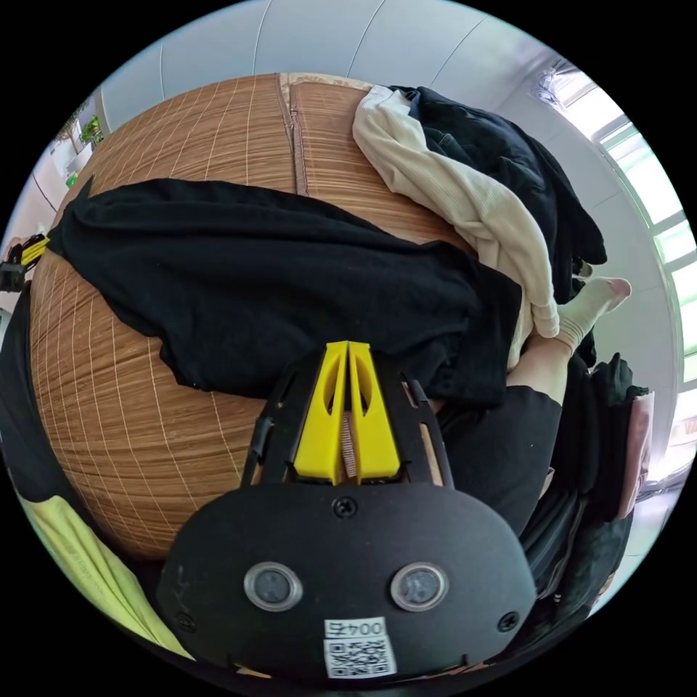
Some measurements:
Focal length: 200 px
the depth at the spot at 262,510, in m? Use a full sentence.
The spot at 262,510 sits 0.042 metres from the camera.

the depth at the spot at 196,494, in m? Use a full sentence.
The spot at 196,494 sits 0.179 metres from the camera.

the depth at the spot at 225,239, in m? Use a full sentence.
The spot at 225,239 sits 0.198 metres from the camera.

the depth at the spot at 361,252, in m? Use a full sentence.
The spot at 361,252 sits 0.243 metres from the camera.

the depth at the spot at 199,493, in m? Use a full sentence.
The spot at 199,493 sits 0.180 metres from the camera.

the depth at the spot at 197,435, in m? Use a full sentence.
The spot at 197,435 sits 0.190 metres from the camera.

How far is the spot at 212,420 from where the picture was taken, in m? Use a full sentence.
Measured from the camera, the spot at 212,420 is 0.198 metres away.

